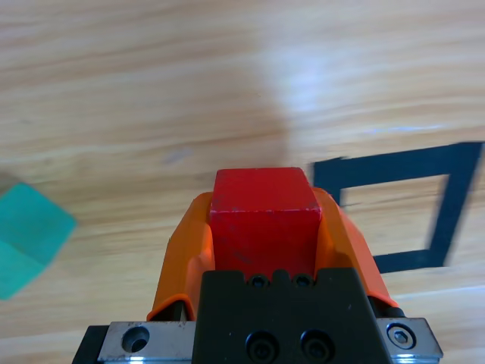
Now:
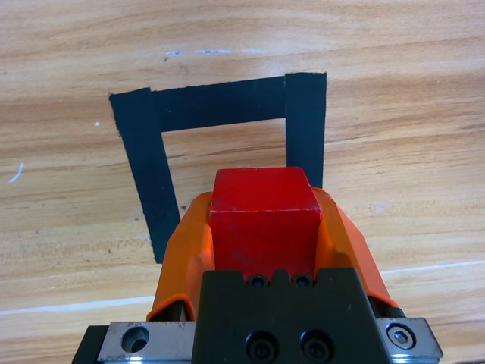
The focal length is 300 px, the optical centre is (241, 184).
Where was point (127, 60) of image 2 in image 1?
[331, 137]
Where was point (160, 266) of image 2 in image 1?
hidden
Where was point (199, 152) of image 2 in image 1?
[369, 201]
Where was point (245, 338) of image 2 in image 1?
on the gripper
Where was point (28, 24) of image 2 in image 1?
[262, 115]
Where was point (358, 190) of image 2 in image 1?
out of view
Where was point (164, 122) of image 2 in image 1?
[348, 180]
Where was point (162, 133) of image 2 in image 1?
[344, 189]
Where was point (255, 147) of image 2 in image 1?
[414, 196]
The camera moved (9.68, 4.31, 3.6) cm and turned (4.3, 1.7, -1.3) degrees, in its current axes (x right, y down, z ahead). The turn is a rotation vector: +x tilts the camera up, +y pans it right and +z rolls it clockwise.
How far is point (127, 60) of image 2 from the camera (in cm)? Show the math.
In image 1: (331, 137)
Lens distortion: small
Corrected for the turn = (331, 137) rotated by (-4.3, -1.7, 1.3) degrees = (321, 162)
Shift in x = 321 - 127 = 194 px
Pixels from centre = 321 - 241 = 80 px
Depth = (focal length · move right - pixels from centre · move ahead) / shift = (300 · 9.68 - 80 · 3.6) / 194 = (2904 - 288) / 194 = 2616 / 194 = 13.5 cm
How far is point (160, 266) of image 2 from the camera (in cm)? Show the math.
In image 1: hidden, so can't triangulate
Estimated depth ≈ 18.6 cm
